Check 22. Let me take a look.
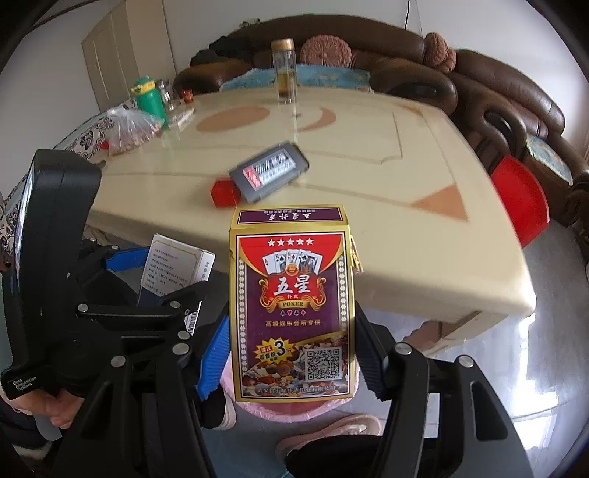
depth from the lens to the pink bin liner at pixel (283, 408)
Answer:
I'd estimate 32.7 centimetres.
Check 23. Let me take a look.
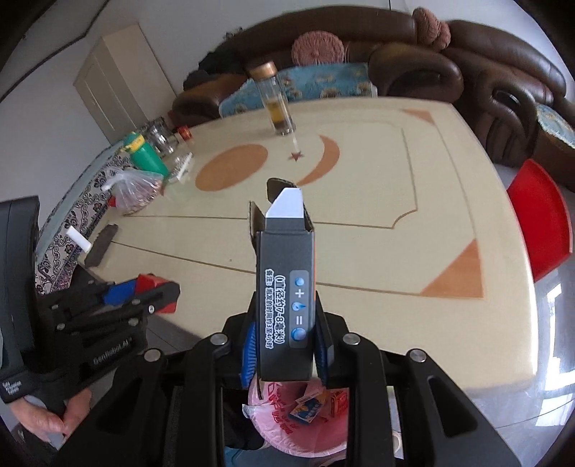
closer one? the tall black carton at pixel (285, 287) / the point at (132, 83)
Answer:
The tall black carton at pixel (285, 287) is the nearer one.
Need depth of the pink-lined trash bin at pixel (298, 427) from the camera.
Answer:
Estimated at 39.9 centimetres.
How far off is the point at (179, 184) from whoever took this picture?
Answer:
Close to 56.6 centimetres.
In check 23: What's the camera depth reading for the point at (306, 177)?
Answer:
41.4 centimetres from the camera.
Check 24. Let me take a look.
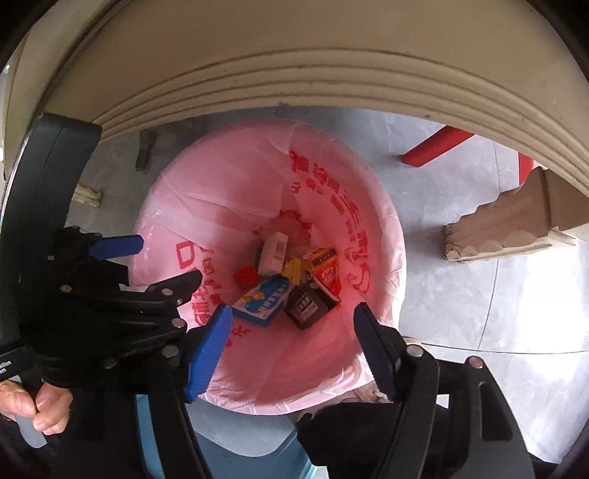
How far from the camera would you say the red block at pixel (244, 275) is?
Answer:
It's 36.4 centimetres away.
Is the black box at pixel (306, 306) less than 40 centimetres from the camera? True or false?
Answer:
true
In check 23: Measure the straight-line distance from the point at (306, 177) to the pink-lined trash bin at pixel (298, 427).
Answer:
It's about 57.8 centimetres.
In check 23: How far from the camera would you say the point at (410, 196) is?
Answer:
The point at (410, 196) sits about 31.8 centimetres away.
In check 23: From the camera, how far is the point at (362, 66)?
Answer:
It's about 93.7 centimetres away.
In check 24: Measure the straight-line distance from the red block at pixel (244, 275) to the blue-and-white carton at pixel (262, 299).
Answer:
Estimated: 5.9 centimetres.
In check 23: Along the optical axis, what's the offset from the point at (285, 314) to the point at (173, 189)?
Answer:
Estimated 47.2 centimetres.
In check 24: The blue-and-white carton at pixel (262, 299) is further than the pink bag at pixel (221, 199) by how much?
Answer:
5.7 centimetres behind.
